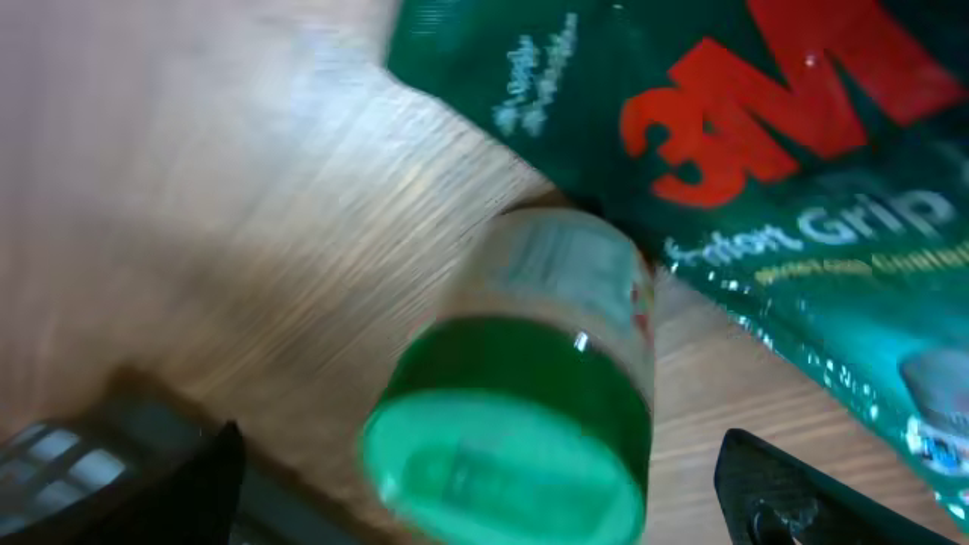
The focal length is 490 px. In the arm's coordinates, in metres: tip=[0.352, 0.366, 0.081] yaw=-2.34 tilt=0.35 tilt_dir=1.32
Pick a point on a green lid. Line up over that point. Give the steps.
Green lid: pixel (515, 409)
Going straight down, the gripper lands at: (489, 422)
Gap right in the picture ≈ 0.006 m
Gap up in the picture ≈ 0.006 m
Picture right, in the arm's axes = (cos(yaw), sin(yaw)) = (cos(-2.34), sin(-2.34)) = (-0.696, -0.718)
Picture up, in the arm's axes = (-sin(yaw), cos(yaw)) = (0.718, -0.696)
Move = gap right × picture right + gap up × picture up = 0.006 × (-0.696, -0.718) + 0.006 × (0.718, -0.696) = (0.000, -0.008) m
New position = tip + move = (0.352, 0.366) + (0.000, -0.008) = (0.352, 0.358) m
Length of the move = √(0.000² + (-0.008)²) = 0.008 m
Already lined up (within 0.02 m)? 0.008 < 0.02, so yes
